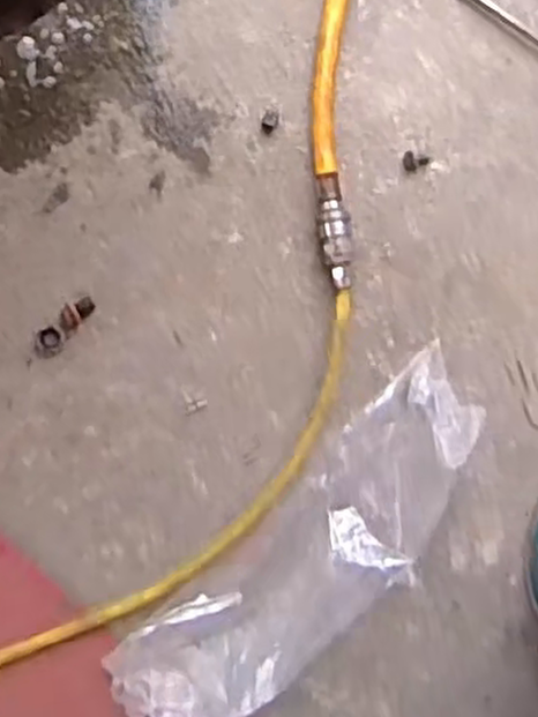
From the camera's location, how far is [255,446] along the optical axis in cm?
60.2

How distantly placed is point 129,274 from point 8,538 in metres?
0.187

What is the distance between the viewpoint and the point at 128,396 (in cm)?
59.4

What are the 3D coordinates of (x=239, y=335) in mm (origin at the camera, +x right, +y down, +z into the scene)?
(-21, -17, 603)

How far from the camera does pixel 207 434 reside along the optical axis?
60.0cm

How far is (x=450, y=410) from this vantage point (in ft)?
1.928

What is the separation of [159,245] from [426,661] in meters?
0.315

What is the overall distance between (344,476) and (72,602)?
19.2 centimetres

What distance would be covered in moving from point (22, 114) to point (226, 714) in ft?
1.319

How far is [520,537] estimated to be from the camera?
62.4 cm

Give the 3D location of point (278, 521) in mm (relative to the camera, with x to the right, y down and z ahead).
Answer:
(4, 101, 599)

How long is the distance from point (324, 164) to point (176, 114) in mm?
109

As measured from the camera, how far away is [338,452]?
0.603m

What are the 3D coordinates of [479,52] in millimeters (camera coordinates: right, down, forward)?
(151, -219, 621)

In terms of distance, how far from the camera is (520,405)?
627 mm

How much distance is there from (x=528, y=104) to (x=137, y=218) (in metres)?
0.288

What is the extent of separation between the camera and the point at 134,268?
594 millimetres

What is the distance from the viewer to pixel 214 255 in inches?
23.71
